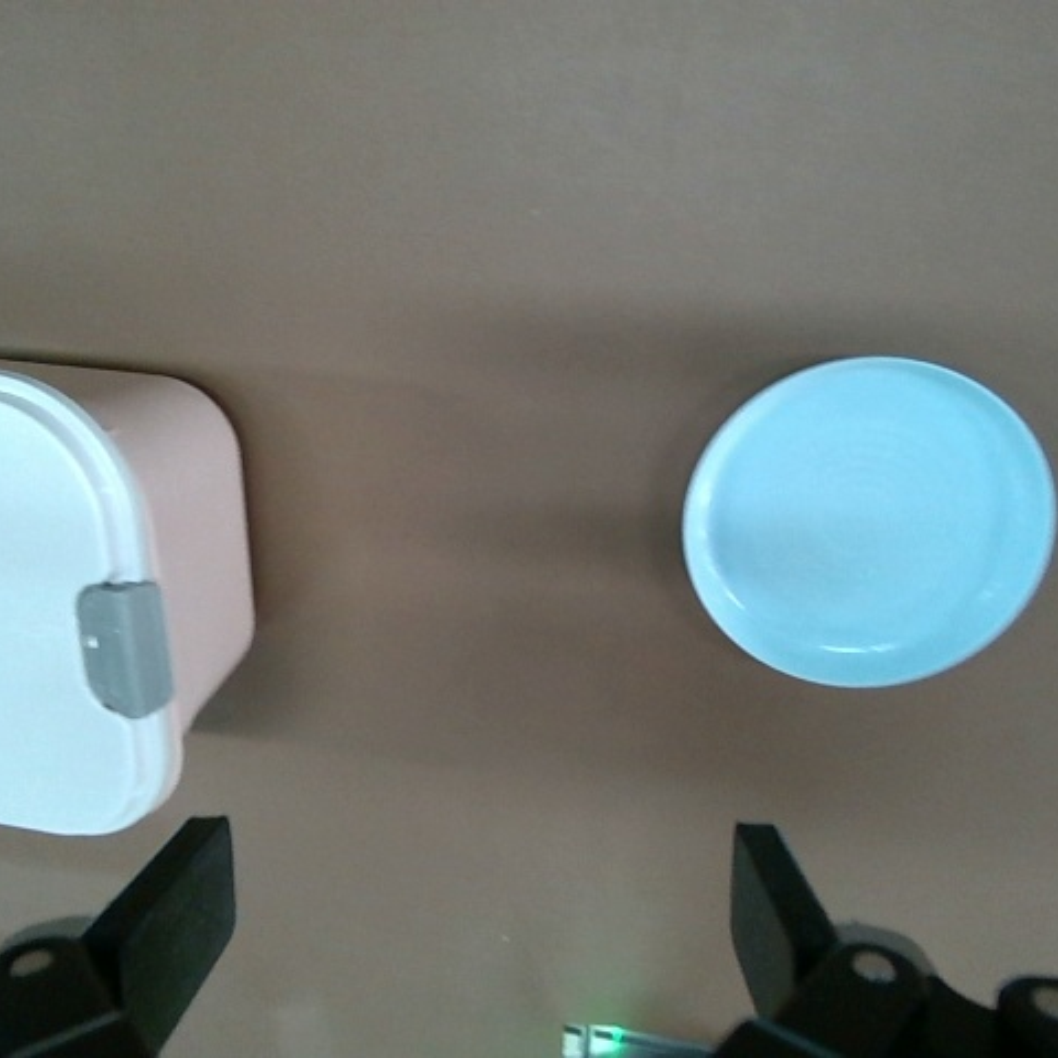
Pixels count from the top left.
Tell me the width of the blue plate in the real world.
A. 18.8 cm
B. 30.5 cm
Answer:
A
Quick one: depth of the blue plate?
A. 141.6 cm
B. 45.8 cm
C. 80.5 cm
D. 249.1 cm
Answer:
B
